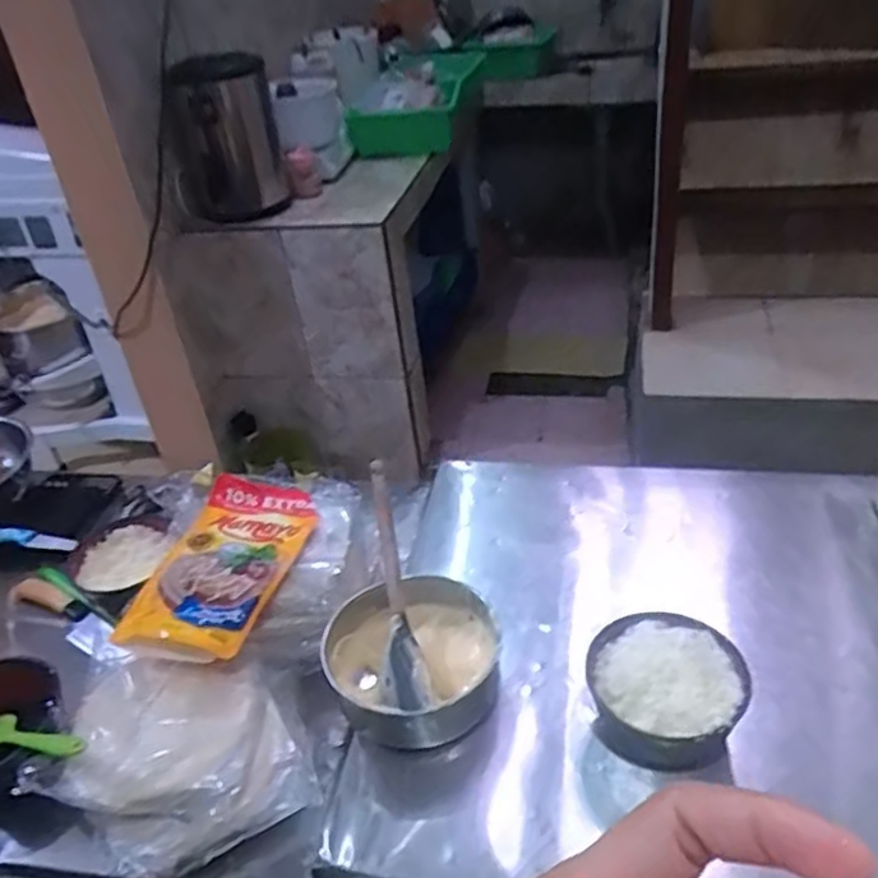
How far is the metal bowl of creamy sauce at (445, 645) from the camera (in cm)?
79.4
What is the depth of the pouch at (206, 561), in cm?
87.4
